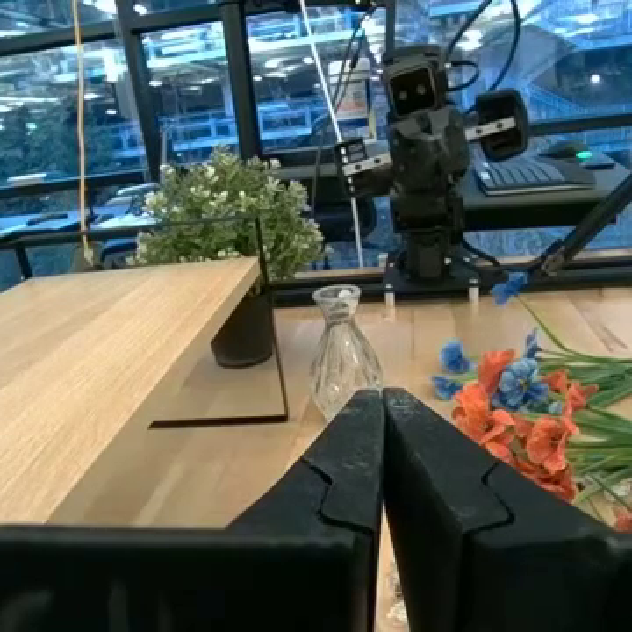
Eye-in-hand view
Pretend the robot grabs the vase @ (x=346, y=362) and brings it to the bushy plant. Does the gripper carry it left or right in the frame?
left

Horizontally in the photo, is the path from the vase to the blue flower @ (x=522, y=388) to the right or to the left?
right

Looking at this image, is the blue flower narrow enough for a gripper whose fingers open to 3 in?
Yes

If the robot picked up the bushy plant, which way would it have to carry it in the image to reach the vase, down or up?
down

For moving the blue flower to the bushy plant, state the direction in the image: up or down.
up

